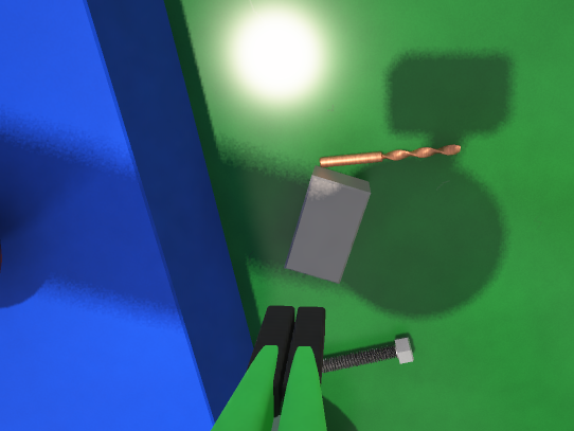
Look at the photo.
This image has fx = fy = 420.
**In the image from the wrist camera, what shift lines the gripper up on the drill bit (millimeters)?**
right: 30 millimetres, then up: 20 millimetres

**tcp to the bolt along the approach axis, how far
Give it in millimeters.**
107 millimetres

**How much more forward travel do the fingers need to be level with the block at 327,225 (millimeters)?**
92 millimetres

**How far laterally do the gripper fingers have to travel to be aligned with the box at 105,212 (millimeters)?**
left: 74 millimetres

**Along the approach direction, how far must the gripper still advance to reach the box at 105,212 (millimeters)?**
50 millimetres

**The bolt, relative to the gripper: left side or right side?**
right

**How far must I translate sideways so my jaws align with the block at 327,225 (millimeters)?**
right: 4 millimetres

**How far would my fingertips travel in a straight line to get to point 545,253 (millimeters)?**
168 millimetres

